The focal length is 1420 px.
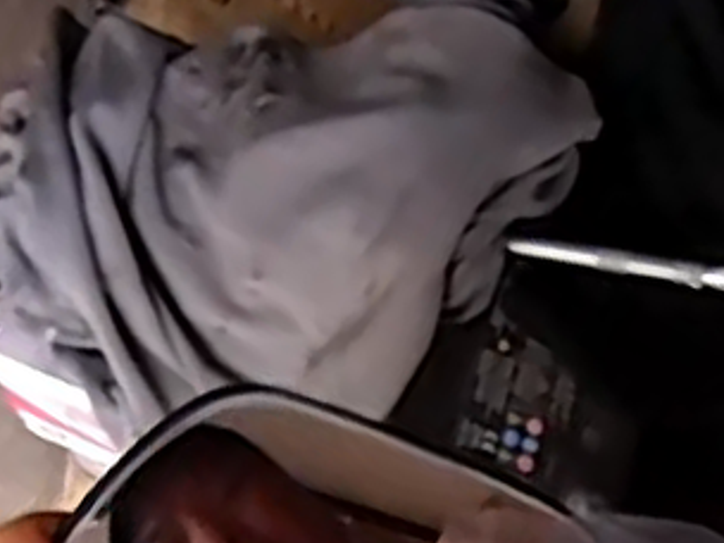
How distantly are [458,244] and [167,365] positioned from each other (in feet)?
0.706

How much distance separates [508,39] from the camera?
89.0 centimetres

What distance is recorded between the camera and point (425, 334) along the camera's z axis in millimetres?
841

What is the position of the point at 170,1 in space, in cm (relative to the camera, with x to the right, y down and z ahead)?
(-20.5, -29.0, 152.8)

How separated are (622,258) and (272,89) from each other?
261mm

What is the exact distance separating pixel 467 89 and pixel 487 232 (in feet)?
0.324

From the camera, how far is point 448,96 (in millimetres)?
877

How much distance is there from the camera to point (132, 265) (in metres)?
0.912

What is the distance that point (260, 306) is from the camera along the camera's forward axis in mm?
915

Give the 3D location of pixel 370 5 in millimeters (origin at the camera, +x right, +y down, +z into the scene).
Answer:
(9, -283, 1519)

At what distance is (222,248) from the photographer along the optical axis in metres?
0.918

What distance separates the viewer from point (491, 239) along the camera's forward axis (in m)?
0.838

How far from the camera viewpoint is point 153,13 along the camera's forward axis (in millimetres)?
1527

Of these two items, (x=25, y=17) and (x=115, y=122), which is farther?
(x=25, y=17)

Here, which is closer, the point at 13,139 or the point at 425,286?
the point at 425,286

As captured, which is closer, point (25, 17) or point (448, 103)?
point (448, 103)

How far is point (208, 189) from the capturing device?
922 mm

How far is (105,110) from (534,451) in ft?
1.161

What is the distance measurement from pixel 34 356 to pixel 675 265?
425mm

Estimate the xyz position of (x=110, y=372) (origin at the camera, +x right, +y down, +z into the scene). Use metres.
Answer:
(-0.164, 0.066, 0.930)

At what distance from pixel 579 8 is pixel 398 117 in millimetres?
263

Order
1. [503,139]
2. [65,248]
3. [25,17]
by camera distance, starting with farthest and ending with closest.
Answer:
[25,17] → [65,248] → [503,139]

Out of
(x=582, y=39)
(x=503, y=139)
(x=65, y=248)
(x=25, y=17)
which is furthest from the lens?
(x=25, y=17)
